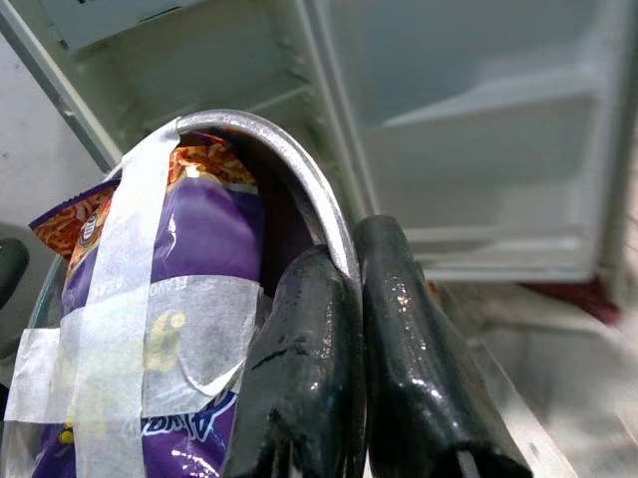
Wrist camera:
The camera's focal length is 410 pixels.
How far away from the viewer does the spot at 242,280 sit?
=> Approximately 107mm
Give me the depth of the spot at 363,260.
=> Approximately 84mm
From this vantage point, how far off is the spot at 207,396?
=> Approximately 94mm
